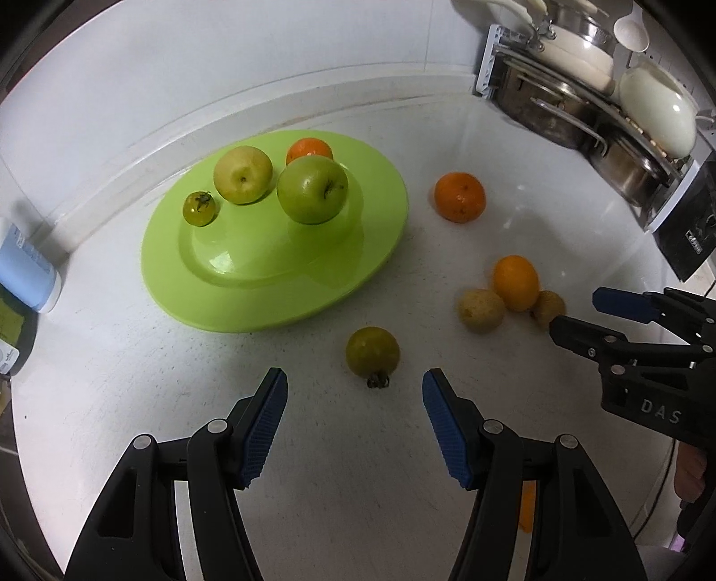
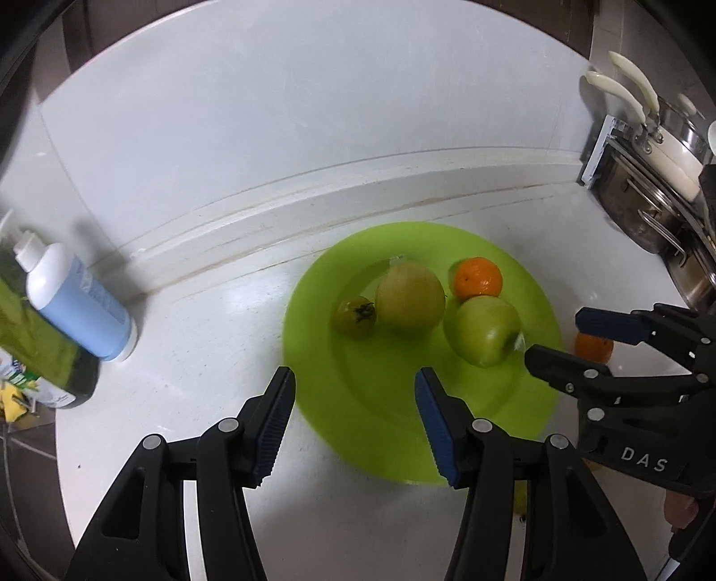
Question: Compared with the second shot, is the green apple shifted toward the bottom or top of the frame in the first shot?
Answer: Top

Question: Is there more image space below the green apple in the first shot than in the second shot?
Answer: Yes

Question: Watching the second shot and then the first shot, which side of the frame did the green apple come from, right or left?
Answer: Right

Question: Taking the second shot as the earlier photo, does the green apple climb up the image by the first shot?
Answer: Yes

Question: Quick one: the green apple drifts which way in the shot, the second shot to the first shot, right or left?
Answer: Left

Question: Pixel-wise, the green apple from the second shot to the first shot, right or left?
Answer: Left

